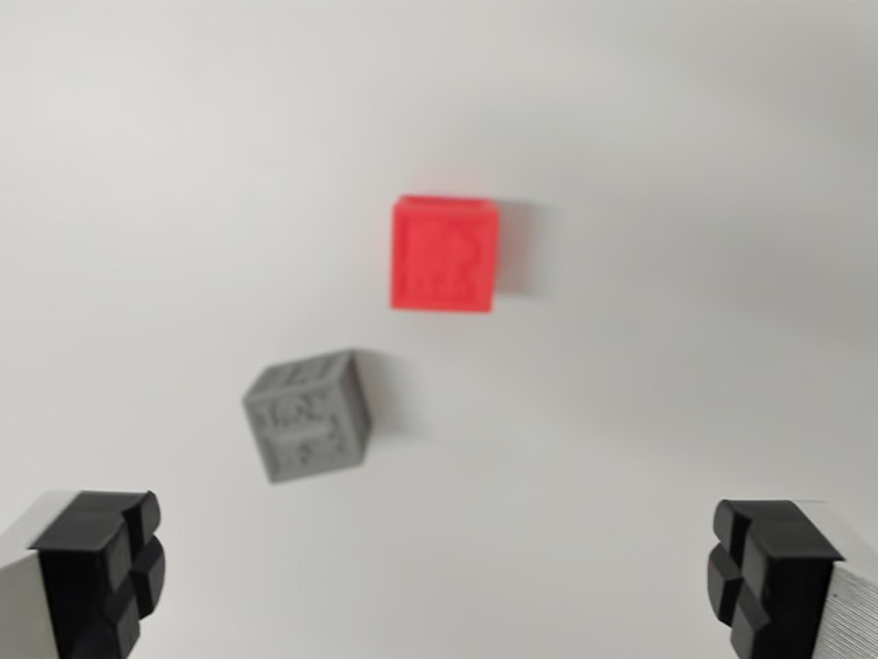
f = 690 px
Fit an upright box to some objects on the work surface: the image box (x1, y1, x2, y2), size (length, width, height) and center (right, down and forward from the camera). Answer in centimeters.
1. gray cube: [243, 350, 372, 482], [5.8, 5.5, 5.3], [-7.2, 4.7, 40.9] cm

